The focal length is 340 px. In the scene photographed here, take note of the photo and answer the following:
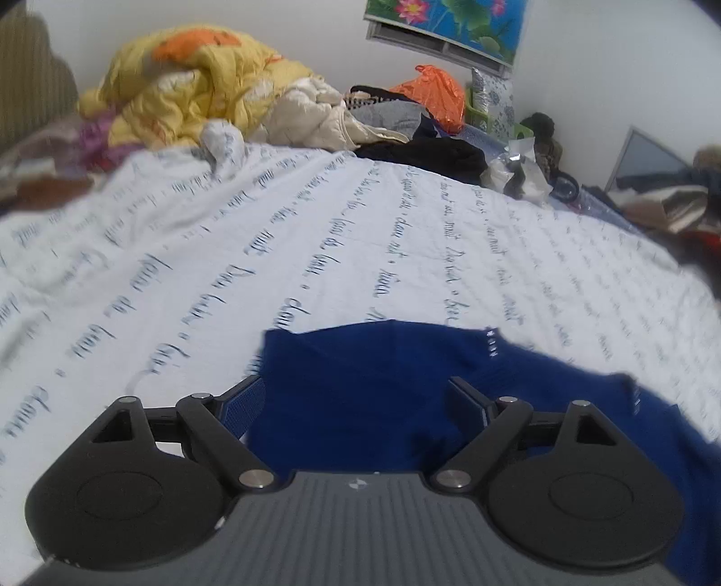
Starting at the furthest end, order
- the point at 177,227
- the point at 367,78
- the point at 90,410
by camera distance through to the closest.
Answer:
the point at 367,78, the point at 177,227, the point at 90,410

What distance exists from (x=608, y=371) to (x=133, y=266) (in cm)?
47.2

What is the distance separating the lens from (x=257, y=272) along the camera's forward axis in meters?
0.290

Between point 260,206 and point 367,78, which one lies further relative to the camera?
point 367,78

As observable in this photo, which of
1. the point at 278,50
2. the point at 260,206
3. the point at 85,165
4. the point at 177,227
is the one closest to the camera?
the point at 177,227

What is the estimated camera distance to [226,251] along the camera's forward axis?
30.0cm

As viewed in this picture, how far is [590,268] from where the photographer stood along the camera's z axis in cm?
44.4

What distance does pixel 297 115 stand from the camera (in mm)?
565

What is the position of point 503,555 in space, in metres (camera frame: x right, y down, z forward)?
(0.024, 0.041, 0.039)

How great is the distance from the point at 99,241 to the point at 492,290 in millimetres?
418

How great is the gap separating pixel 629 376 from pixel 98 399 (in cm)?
45.3

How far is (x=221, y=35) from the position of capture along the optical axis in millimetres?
530

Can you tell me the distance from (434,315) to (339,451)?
0.156 meters

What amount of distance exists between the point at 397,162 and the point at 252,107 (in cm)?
31.3

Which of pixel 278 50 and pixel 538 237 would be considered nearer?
pixel 538 237

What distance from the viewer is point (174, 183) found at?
0.383 metres

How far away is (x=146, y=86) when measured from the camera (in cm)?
48.5

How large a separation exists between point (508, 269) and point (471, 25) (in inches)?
90.41

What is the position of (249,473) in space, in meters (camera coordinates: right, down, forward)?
(-0.022, 0.036, 0.062)

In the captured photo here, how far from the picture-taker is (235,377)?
8.10 inches

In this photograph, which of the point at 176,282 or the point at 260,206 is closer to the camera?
the point at 176,282

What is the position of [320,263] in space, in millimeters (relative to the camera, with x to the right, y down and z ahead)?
(-33, -38, 315)

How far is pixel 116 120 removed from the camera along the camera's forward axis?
1.631 ft
